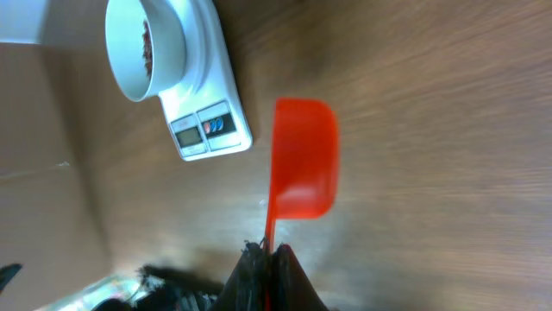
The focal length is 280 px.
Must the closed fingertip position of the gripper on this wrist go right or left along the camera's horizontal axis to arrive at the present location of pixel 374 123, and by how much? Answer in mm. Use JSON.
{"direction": "right", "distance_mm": 86}

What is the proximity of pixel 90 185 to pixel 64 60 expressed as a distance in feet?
1.223

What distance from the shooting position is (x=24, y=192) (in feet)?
2.778

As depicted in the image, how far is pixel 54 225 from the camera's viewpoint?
34.88 inches

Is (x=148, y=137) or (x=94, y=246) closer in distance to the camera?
(x=148, y=137)

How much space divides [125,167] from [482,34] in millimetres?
673

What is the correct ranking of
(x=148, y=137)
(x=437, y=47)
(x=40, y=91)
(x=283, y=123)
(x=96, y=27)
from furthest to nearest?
1. (x=40, y=91)
2. (x=96, y=27)
3. (x=148, y=137)
4. (x=437, y=47)
5. (x=283, y=123)

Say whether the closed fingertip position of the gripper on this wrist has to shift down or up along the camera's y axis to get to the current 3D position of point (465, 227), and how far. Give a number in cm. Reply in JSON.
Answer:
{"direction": "down", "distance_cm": 2.0}

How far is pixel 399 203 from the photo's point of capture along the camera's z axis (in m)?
0.239

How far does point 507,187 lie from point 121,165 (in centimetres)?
69.9

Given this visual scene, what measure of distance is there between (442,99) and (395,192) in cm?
8.4

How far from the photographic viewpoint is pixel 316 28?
253 mm

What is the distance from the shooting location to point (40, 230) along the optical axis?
0.859 metres

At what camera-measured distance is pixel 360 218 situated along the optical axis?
0.268m

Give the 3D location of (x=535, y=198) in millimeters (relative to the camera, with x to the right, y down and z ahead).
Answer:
(169, 28, 180)

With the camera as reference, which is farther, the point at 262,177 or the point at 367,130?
the point at 262,177

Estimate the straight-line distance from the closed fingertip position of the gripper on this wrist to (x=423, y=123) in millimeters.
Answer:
175

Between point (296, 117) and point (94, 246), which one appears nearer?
point (296, 117)

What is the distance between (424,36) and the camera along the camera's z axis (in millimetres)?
199

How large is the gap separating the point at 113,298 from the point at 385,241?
0.510 meters

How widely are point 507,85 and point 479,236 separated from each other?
0.355 ft

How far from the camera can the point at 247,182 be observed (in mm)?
368

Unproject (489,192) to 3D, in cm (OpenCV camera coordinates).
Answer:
(15.2, 2.6, 19.5)

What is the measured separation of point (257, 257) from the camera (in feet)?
0.262

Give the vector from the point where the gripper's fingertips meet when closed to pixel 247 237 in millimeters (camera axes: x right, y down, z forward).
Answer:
(-36, 80, 300)

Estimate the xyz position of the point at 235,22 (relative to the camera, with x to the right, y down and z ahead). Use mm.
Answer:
(-44, -150, 317)

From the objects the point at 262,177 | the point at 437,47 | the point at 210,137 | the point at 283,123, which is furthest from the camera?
the point at 210,137
